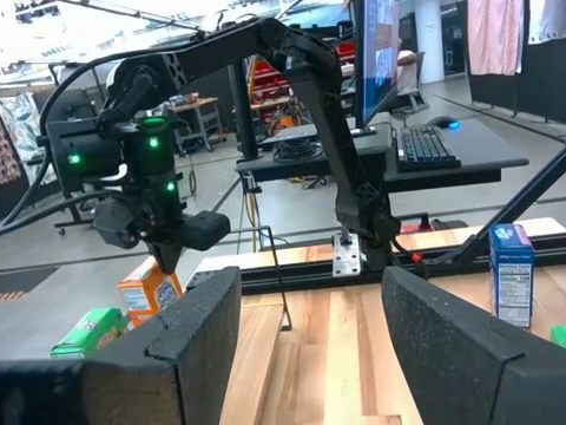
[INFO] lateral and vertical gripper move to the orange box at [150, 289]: Left 0.181 meters and down 0.210 meters
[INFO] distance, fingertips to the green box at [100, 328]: 0.385 meters
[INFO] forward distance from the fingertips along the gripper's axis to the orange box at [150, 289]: 0.346 meters
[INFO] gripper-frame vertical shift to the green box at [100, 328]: Down 0.204 meters
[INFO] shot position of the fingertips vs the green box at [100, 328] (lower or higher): Higher
